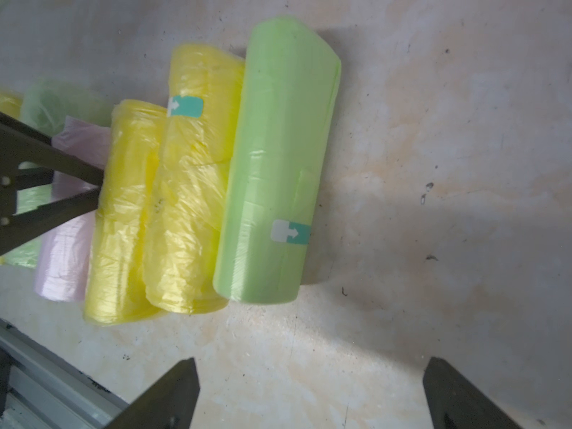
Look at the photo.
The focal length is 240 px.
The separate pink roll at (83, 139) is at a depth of 16 centimeters.
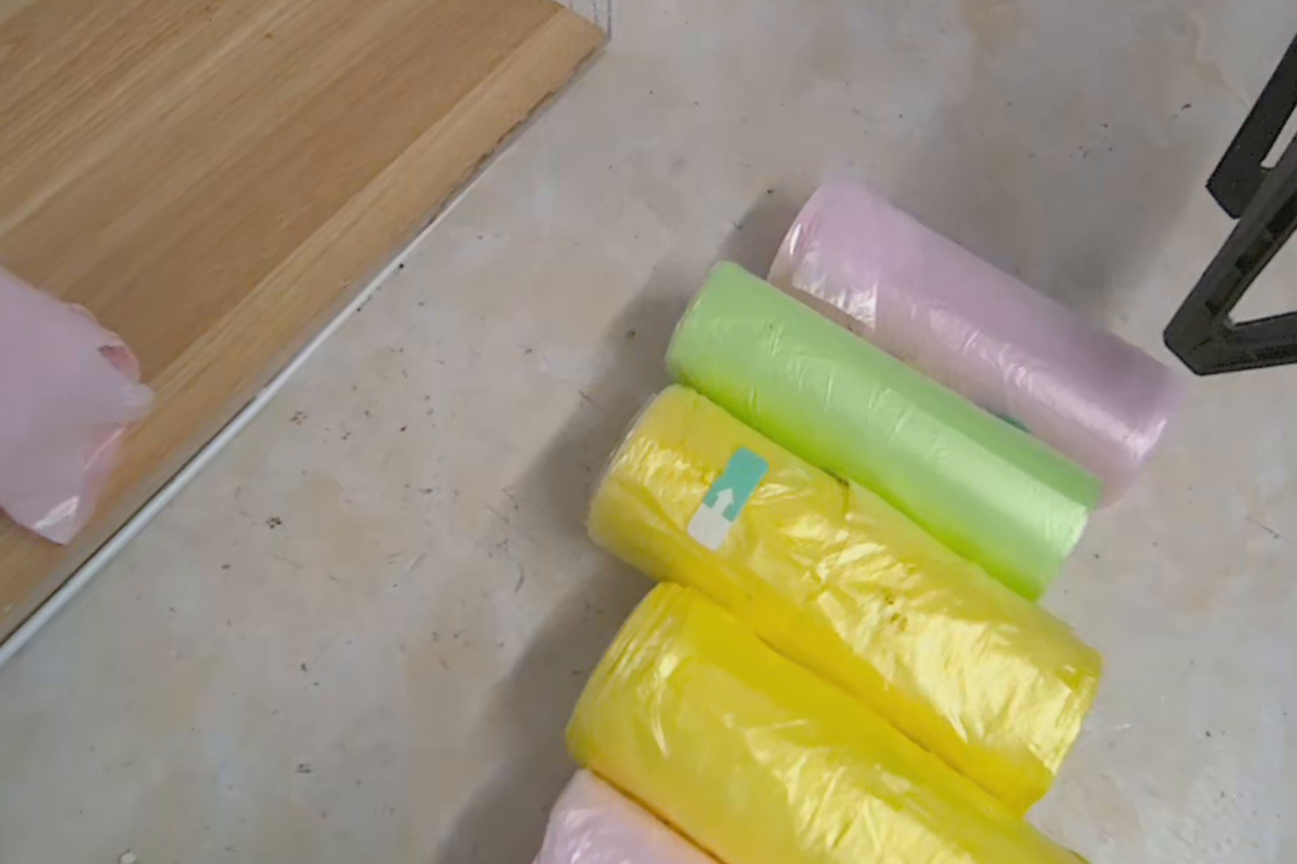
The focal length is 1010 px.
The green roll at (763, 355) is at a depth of 29 centimeters.
